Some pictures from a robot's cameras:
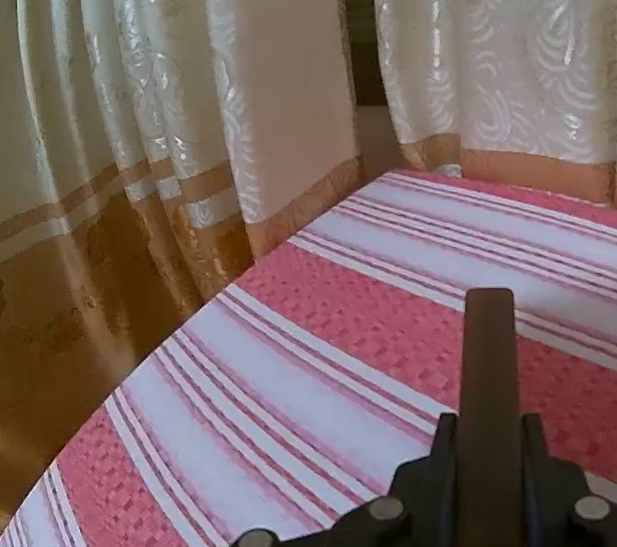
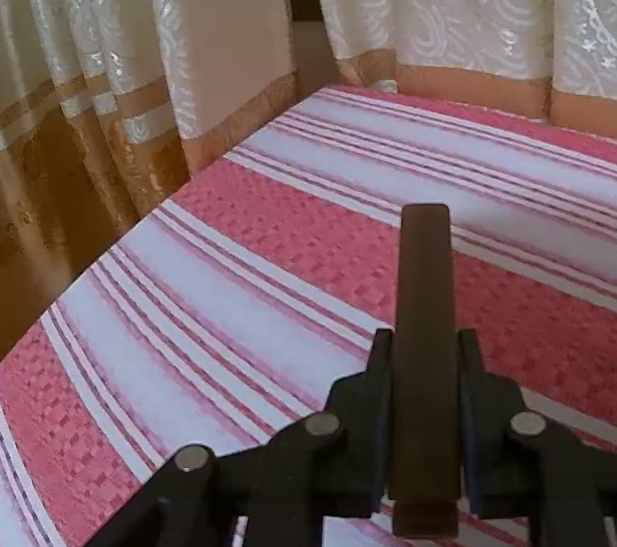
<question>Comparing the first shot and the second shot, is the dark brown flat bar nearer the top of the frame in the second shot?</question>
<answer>yes</answer>
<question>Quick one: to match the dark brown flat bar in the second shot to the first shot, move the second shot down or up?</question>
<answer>down</answer>
